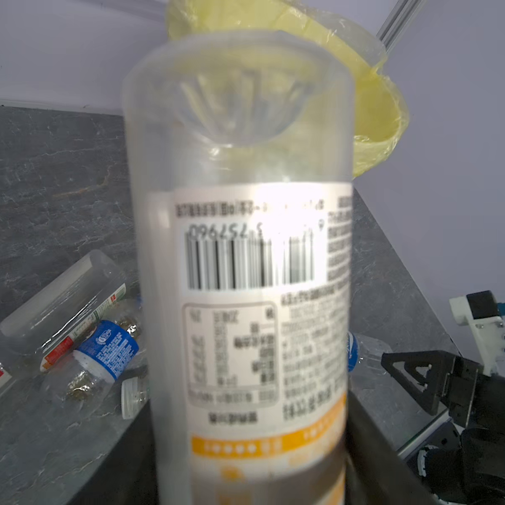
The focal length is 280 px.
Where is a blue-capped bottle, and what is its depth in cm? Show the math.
Pixel: (79, 381)
Opposite edges: (84, 340), (120, 375)
Span in pixels = √((120 - 84)² + (375 - 340)²) = 50 px
Actual span ≈ 5.4 cm
Distance from the camera = focal length × actual span / span in pixels = 280 × 5.4 / 50 = 30.2 cm
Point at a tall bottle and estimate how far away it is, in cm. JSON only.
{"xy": [57, 318], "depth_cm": 31.1}
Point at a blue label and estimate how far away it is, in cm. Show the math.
Pixel: (110, 346)
Opposite edges: (92, 334), (129, 361)
Span in pixels = √((129 - 92)² + (361 - 334)²) = 46 px
Actual span ≈ 5.0 cm
Distance from the camera = focal length × actual span / span in pixels = 280 × 5.0 / 46 = 30.4 cm
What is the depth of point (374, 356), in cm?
52.3
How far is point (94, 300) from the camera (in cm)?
33.7
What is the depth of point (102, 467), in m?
0.064
